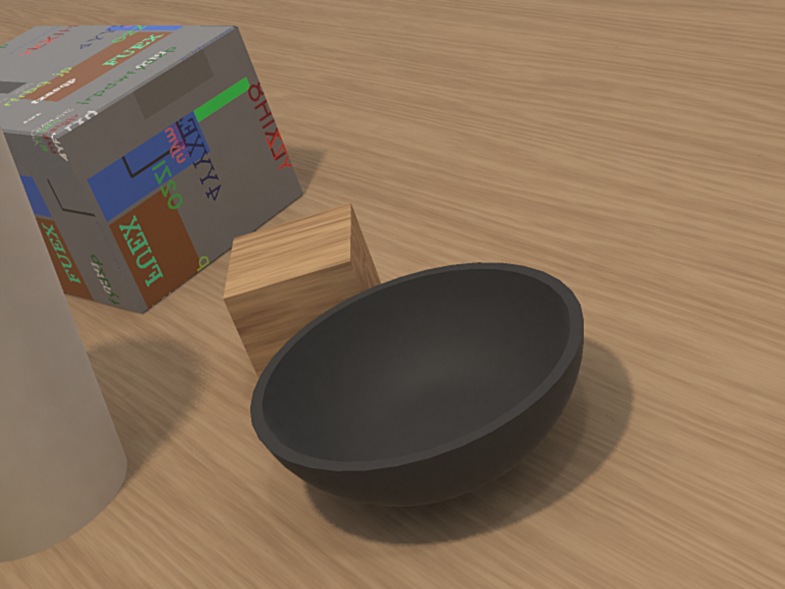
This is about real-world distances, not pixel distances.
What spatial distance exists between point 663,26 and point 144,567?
0.298m

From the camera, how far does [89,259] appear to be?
0.445 metres

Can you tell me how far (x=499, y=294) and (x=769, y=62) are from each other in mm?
172

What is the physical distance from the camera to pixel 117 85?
17.15 inches

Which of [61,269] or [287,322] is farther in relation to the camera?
[61,269]

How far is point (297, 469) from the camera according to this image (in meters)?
0.295

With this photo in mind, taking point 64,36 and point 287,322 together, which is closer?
point 287,322

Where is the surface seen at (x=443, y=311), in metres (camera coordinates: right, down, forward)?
(0.013, 0.004, 0.347)

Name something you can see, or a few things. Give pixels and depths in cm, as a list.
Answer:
- bowl [423,383]: 34.4 cm

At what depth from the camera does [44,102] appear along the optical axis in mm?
446

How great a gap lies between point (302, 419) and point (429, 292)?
0.047 meters

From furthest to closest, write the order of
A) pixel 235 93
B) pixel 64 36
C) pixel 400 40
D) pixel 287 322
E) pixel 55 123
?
pixel 400 40, pixel 64 36, pixel 235 93, pixel 55 123, pixel 287 322

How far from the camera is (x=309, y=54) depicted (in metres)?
0.619

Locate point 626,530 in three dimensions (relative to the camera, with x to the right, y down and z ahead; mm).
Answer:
(49, 49, 282)

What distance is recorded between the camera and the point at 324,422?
33.4cm

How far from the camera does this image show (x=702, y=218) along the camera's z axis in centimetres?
38.1

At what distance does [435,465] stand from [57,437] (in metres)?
0.107

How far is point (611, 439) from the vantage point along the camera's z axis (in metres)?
0.309
